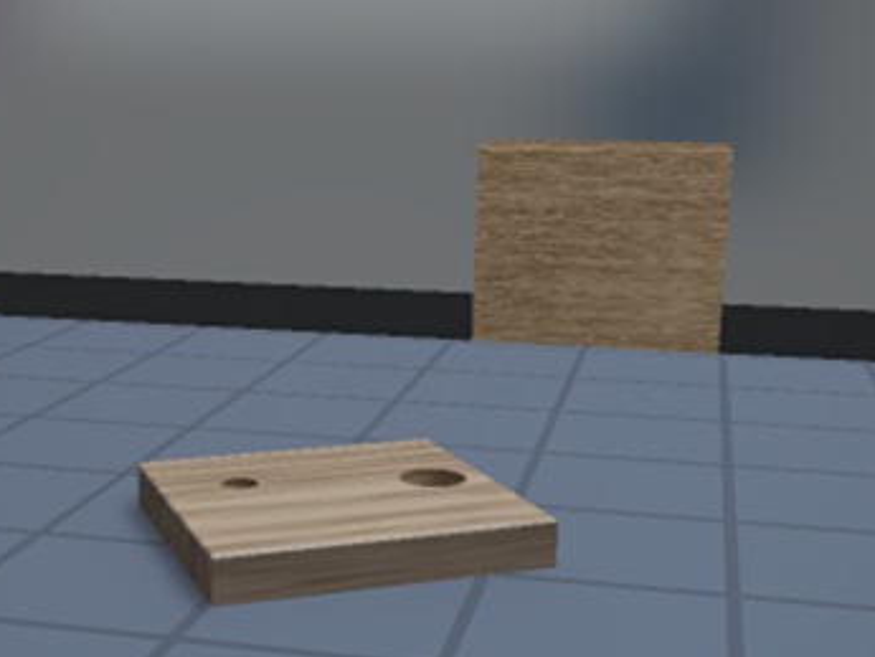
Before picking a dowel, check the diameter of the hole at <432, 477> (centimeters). 1.6
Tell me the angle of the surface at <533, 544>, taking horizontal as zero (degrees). 90
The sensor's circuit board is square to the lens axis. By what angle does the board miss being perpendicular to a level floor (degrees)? 10
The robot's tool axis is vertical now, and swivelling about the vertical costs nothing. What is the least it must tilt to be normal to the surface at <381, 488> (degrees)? 0
